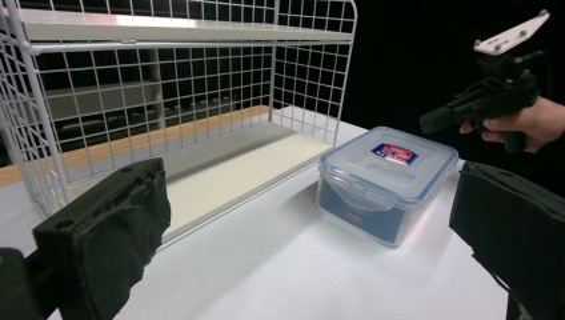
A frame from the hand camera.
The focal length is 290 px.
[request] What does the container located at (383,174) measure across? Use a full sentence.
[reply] The breadth of the container located at (383,174) is about 126 millimeters.
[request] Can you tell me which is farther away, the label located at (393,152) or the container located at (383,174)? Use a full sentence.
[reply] Of the two, the label located at (393,152) and the container located at (383,174), the farther is the label.
